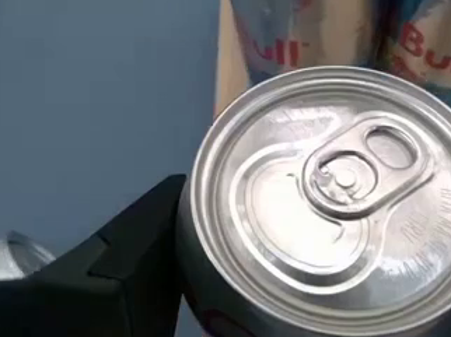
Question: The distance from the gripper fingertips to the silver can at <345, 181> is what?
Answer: 2.8 centimetres

